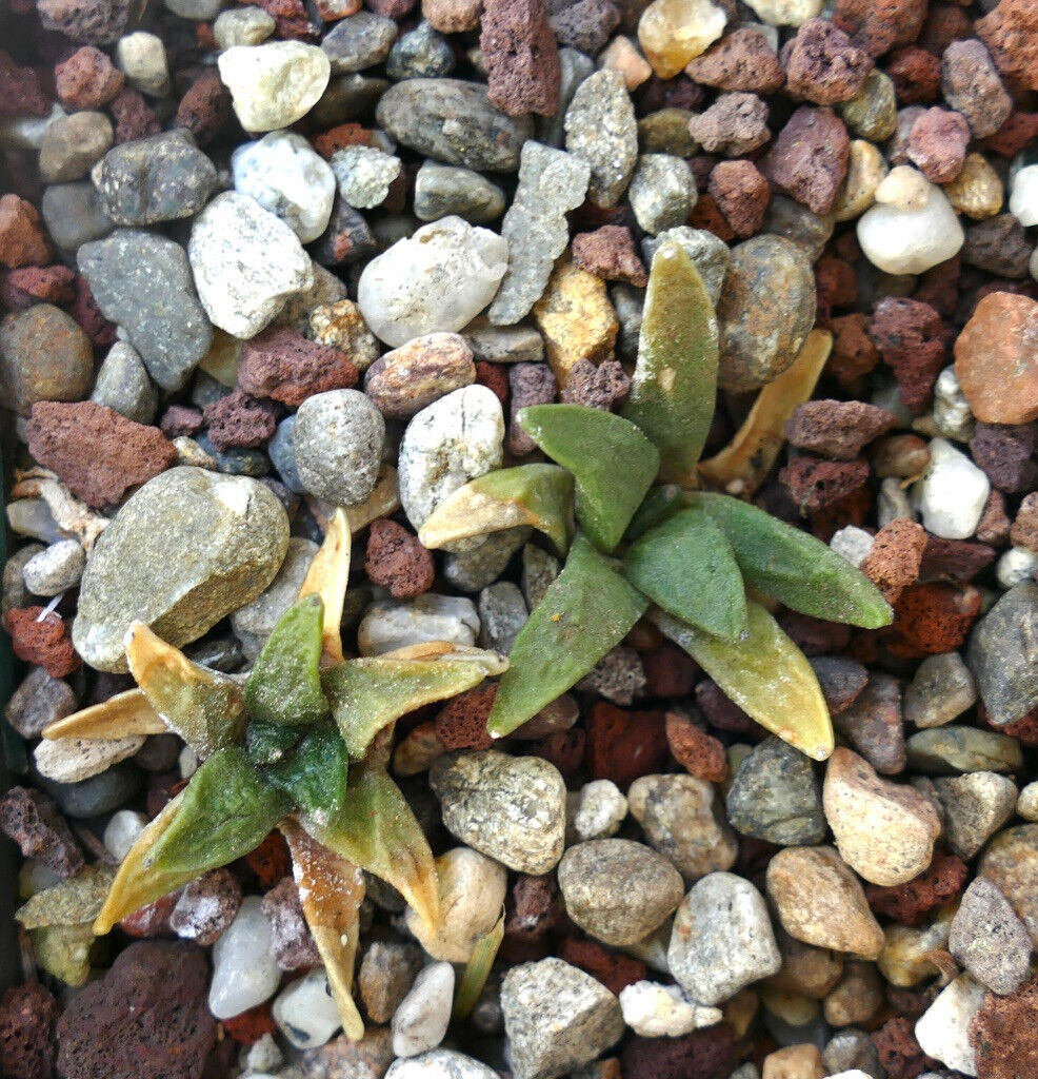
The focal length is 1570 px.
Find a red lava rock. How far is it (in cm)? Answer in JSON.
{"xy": [96, 449], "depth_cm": 12.8}
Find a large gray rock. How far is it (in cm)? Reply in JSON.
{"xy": [178, 561], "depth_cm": 12.3}
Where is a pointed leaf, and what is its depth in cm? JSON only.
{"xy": [675, 364], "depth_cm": 12.4}
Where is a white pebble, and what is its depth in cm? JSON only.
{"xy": [243, 962], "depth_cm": 12.7}
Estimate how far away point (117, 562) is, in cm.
12.5
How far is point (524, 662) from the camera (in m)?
0.121
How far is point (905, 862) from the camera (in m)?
0.123
